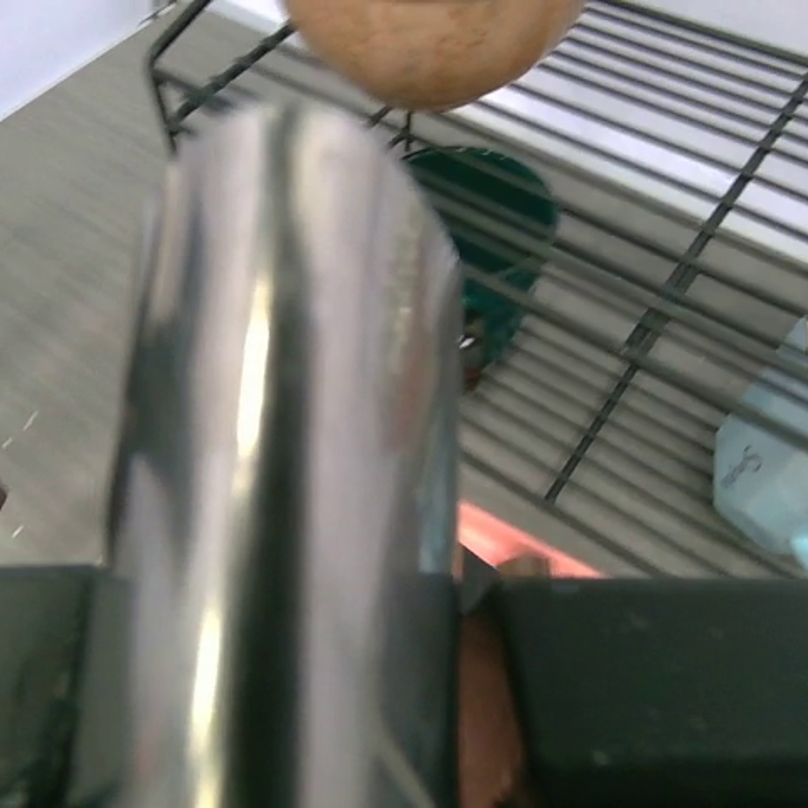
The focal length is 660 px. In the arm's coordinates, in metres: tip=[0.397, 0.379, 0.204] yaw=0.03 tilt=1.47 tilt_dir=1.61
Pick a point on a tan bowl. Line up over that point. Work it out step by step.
Tan bowl: pixel (418, 54)
Going straight down, the gripper lands at: (354, 662)
Offset right in the picture ~ 0.030 m
Offset up in the picture ~ 0.152 m
Picture right, in the arm's axes = (cos(yaw), sin(yaw)) = (cos(0.03), sin(0.03)) = (1.000, 0.030)
Picture up, in the arm's axes = (-sin(yaw), cos(yaw)) = (-0.030, 1.000)
Move = offset right * picture right + offset up * picture up = 0.030 * (1.000, 0.030) + 0.152 * (-0.030, 1.000) = (0.025, 0.153) m
New position = tip + move = (0.397, 0.379) + (0.025, 0.153) = (0.422, 0.532) m
Length of the move = sqrt(0.025**2 + 0.153**2) = 0.155 m
Already lined up (within 0.02 m)? 0.155 >= 0.02, so no
